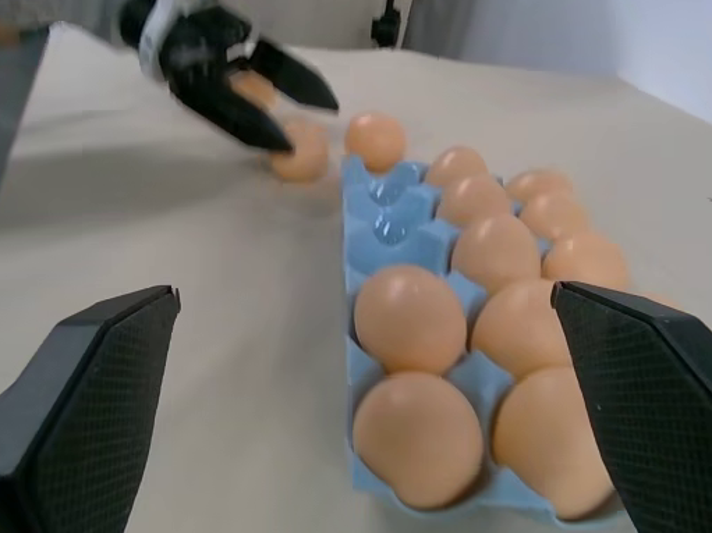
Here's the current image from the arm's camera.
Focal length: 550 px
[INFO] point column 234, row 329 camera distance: 240mm
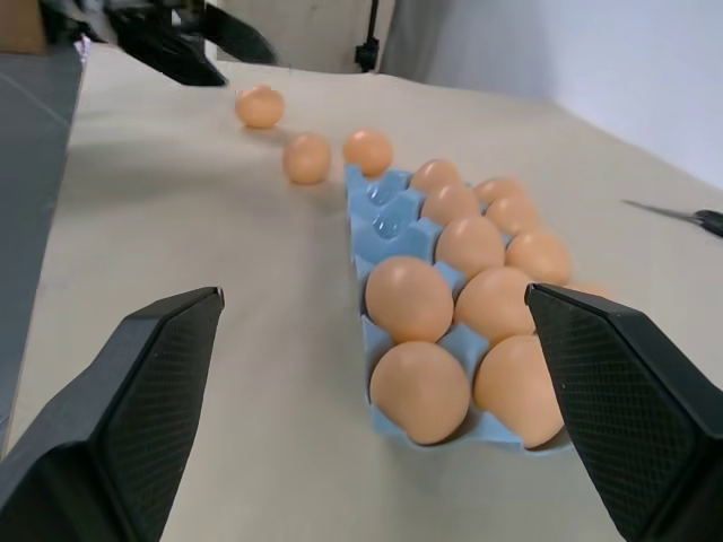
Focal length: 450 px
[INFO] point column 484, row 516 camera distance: 172mm
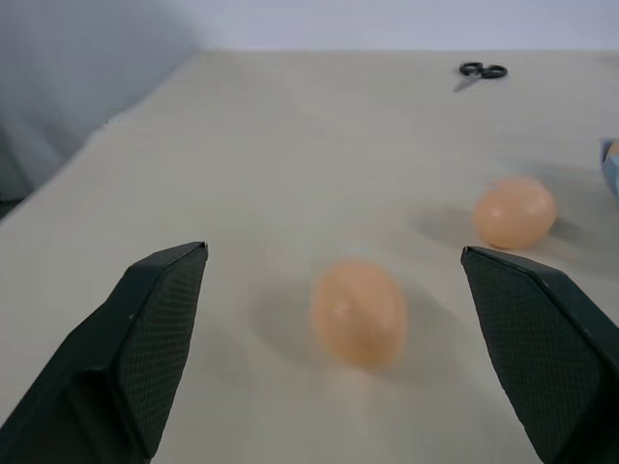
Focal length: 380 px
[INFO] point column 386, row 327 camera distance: 152mm
